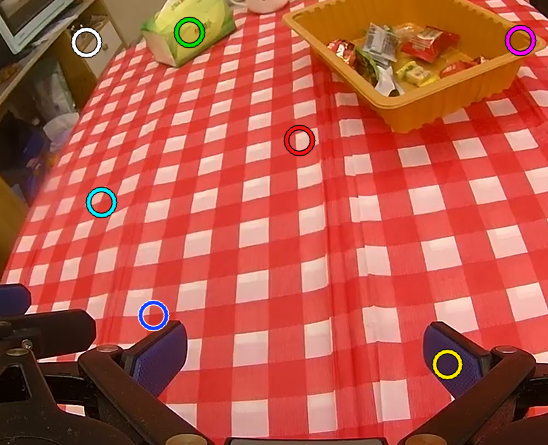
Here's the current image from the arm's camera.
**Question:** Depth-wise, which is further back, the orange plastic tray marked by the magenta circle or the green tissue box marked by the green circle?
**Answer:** The green tissue box.

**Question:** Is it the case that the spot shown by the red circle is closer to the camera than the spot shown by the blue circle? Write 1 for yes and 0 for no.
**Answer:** 0

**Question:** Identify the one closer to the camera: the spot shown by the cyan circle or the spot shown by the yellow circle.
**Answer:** The spot shown by the yellow circle.

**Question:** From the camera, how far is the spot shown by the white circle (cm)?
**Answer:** 126.7 cm.

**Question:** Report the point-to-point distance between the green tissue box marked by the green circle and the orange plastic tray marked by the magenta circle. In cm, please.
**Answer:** 50.4 cm.

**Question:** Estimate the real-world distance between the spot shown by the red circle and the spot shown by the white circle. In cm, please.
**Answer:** 123.1 cm.

